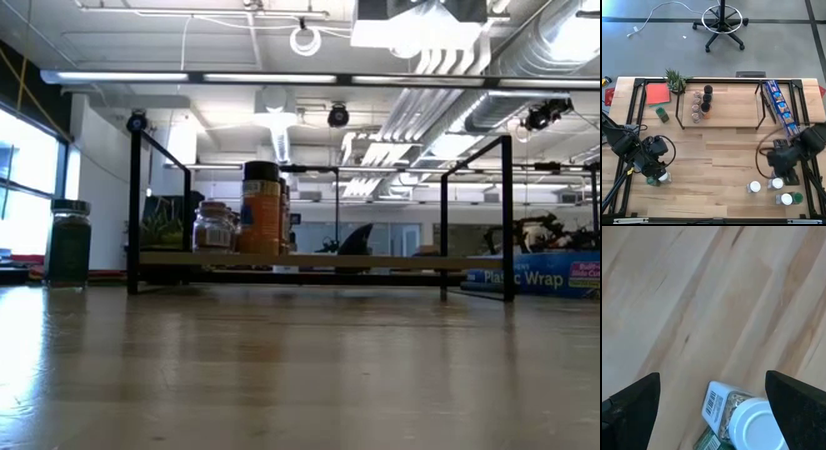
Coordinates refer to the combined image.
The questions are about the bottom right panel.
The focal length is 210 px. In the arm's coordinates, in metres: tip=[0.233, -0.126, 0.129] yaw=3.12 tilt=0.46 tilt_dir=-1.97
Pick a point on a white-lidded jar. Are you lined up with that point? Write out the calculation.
White-lidded jar: at (754, 428)
Going straight down, the gripper lands at: (679, 368)
Offset right in the picture ≈ 0.041 m
Offset up in the picture ≈ -0.039 m
Picture right, in the arm's axes = (cos(yaw), sin(yaw)) = (cos(3.12), sin(3.12)) = (-1.000, 0.022)
Picture up, in the arm's axes = (-sin(yaw), cos(yaw)) = (-0.022, -1.000)
Move = offset right × picture right + offset up × picture up = 0.041 × (-1.000, 0.022) + (-0.039) × (-0.022, -1.000) = (-0.040, 0.040) m
Goal = tip + move = (0.233, -0.126) + (-0.040, 0.040) = (0.193, -0.086) m
Length of the move = √((-0.040)² + 0.040²) = 0.057 m
Lined up (within 0.02 m)? 0.057 ≥ 0.02, so no
